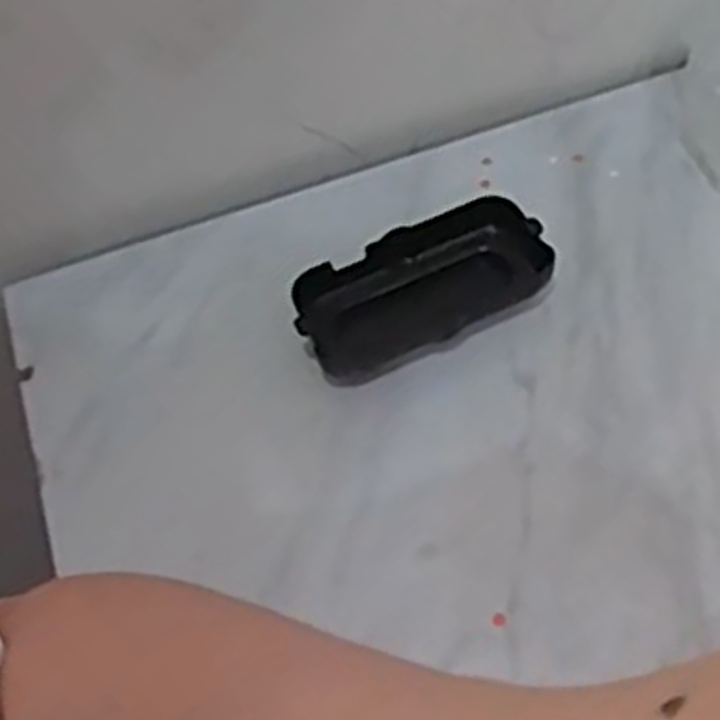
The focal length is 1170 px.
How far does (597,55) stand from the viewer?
564 mm

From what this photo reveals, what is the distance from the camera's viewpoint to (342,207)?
559mm

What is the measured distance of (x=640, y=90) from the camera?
0.577 meters

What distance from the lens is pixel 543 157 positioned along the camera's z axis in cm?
56.0

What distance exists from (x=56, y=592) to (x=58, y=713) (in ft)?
0.173

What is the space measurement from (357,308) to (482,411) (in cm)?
7.4

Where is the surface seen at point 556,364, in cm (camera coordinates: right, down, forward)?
(8.5, 0.2, 50.0)

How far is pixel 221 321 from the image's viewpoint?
52.7cm

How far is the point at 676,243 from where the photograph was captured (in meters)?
0.524

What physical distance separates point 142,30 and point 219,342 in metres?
0.137

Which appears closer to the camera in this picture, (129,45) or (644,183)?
(129,45)

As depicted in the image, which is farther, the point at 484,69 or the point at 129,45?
the point at 484,69

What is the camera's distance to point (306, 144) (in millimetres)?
565

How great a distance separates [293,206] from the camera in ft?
1.880

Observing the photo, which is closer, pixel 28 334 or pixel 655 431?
pixel 655 431

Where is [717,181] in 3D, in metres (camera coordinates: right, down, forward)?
(0.169, -0.084, 0.541)

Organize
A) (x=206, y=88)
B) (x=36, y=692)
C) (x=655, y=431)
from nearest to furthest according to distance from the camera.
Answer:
(x=36, y=692) < (x=655, y=431) < (x=206, y=88)

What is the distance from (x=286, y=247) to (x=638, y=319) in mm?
163

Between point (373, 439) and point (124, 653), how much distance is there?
19.8 centimetres

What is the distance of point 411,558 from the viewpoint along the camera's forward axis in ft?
1.525

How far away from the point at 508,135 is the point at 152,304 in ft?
0.631

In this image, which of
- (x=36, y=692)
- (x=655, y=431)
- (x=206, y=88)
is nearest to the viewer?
(x=36, y=692)

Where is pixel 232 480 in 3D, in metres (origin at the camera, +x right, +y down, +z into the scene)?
(-0.052, 0.049, 0.482)
